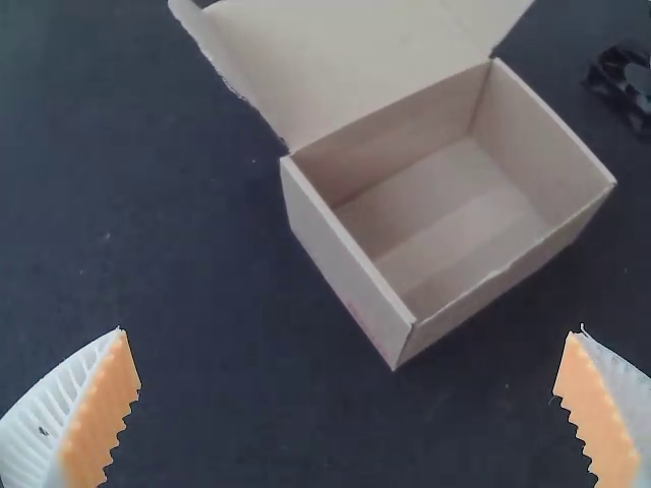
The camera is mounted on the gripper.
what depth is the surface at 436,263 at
Maybe 0.391 m.
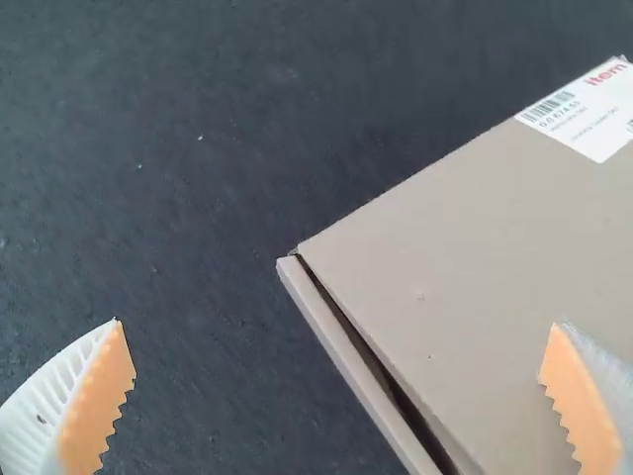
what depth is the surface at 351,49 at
Maybe 0.284 m.
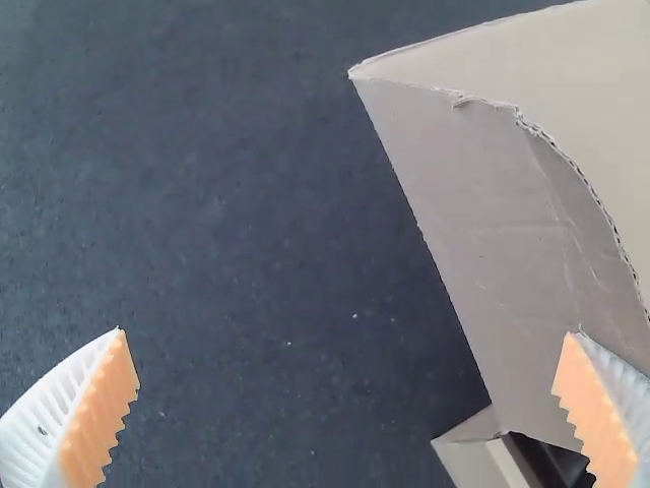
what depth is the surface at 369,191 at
Maybe 0.298 m.
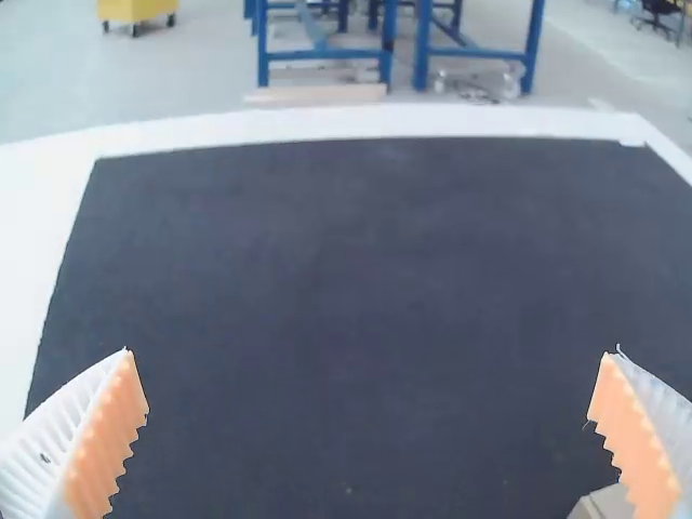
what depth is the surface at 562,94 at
Maybe 3.228 m.
